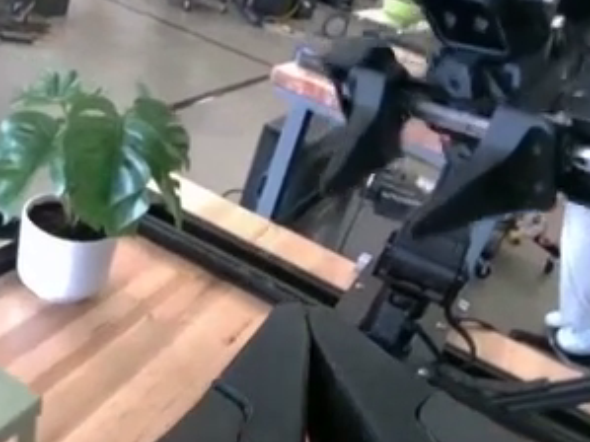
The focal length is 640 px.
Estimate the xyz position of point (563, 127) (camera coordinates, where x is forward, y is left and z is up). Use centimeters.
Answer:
(31.8, -12.8, 4.5)

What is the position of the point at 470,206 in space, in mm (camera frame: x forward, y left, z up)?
(326, -86, 7)

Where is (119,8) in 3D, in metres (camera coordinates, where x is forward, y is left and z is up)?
(5.238, 1.468, 1.767)

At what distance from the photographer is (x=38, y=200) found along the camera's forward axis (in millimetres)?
614

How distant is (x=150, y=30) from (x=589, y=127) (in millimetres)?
5065

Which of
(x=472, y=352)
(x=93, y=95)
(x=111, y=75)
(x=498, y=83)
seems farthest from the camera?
(x=111, y=75)

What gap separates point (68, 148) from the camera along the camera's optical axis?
498 mm

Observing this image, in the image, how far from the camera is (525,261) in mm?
3167

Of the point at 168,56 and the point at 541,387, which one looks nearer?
the point at 541,387

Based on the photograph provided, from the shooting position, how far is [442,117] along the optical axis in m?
0.373

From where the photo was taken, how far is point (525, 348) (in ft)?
2.671

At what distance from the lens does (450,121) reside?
37.1 cm

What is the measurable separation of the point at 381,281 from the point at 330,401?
0.656 metres

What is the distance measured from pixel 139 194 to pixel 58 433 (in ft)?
0.661

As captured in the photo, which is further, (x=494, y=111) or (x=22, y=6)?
(x=22, y=6)

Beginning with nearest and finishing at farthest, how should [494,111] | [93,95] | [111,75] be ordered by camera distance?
[494,111] < [93,95] < [111,75]

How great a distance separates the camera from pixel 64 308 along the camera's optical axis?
2.029ft

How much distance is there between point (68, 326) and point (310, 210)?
1.819 metres

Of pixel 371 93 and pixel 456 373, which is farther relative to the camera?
pixel 456 373

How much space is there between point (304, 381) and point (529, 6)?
0.294 metres

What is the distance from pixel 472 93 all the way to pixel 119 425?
376mm

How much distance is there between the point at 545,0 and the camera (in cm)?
32.3

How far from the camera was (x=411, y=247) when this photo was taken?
2.224 ft
